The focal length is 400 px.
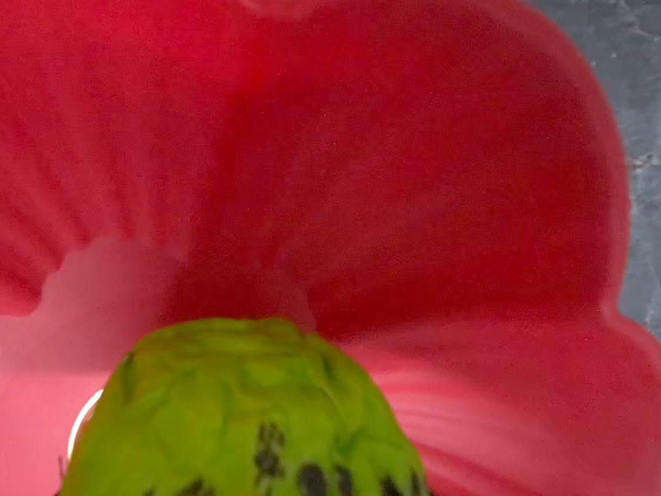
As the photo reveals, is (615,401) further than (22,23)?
Yes

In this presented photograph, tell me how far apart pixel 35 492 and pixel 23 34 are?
12.6 centimetres

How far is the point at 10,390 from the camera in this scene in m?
0.099

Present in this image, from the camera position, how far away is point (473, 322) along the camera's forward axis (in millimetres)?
114

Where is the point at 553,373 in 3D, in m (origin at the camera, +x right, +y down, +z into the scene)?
(0.054, 0.030, 0.113)

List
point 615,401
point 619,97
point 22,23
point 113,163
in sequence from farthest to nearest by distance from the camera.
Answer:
point 619,97 > point 615,401 > point 113,163 > point 22,23

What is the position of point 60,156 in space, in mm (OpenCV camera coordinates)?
(-59, -19, 78)

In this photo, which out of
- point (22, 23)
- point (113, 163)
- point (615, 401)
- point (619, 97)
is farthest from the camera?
point (619, 97)

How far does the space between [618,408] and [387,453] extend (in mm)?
71

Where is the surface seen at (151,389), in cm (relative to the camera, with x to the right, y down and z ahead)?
(-2.9, 2.2, 6.0)

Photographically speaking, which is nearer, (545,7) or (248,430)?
(248,430)

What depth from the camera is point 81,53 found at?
0.063 m

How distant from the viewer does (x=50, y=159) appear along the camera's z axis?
77mm

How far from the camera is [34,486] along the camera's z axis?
0.353 feet

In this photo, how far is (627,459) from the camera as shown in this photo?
0.114 m

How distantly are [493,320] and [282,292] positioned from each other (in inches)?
2.21

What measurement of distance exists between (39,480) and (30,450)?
0.011 metres

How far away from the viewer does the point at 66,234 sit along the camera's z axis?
3.61 inches

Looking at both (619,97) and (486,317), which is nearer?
(486,317)

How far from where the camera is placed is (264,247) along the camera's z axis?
0.111 metres

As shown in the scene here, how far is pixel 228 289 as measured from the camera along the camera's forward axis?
11.3 cm

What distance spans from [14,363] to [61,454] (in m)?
0.032

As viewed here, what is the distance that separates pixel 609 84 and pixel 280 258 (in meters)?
0.114
